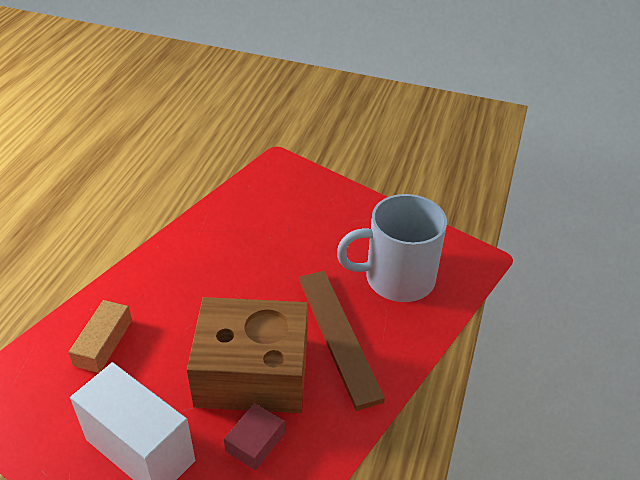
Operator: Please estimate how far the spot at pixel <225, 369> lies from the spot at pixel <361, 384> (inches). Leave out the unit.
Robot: 6
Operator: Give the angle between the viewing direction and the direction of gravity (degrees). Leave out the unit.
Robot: 46
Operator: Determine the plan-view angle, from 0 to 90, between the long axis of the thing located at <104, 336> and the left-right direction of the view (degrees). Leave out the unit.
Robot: 74
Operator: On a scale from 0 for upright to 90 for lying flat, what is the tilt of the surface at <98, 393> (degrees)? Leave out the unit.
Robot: 90
